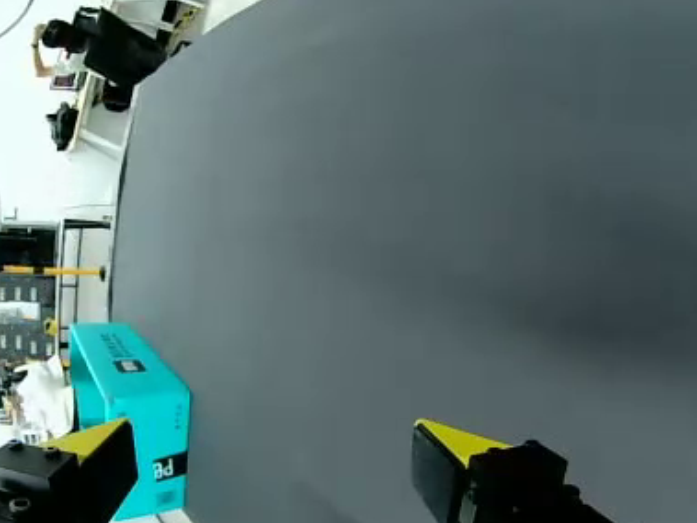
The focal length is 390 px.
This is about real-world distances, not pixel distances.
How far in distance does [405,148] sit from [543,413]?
259 mm

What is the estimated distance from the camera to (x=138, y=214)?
0.851 m

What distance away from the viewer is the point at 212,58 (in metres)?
0.640

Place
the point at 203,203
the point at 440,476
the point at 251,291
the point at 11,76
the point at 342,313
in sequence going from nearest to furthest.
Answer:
1. the point at 440,476
2. the point at 342,313
3. the point at 251,291
4. the point at 203,203
5. the point at 11,76

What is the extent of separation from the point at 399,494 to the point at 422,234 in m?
0.245

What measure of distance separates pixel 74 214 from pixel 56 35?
1.554 meters

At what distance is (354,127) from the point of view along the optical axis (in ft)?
1.317

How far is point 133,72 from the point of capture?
76.60 inches

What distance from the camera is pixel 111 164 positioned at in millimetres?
2713

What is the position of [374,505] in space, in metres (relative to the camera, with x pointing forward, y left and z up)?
(0.343, -0.037, -0.247)

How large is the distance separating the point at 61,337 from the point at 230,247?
9.681ft

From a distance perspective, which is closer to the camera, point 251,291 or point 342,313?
point 342,313

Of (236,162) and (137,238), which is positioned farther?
(137,238)

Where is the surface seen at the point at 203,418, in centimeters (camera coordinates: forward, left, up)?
(57.9, 23.6, -26.5)

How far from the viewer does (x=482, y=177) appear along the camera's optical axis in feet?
1.002

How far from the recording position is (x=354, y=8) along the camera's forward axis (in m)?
0.404

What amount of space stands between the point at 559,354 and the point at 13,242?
2.758 meters

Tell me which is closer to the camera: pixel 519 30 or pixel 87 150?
pixel 519 30

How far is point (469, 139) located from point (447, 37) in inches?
4.37

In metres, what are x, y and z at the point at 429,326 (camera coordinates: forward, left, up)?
(0.331, -0.072, -0.056)

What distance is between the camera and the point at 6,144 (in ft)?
6.645

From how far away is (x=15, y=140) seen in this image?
2.076m

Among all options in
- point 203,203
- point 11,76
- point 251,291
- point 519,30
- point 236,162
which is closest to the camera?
point 519,30
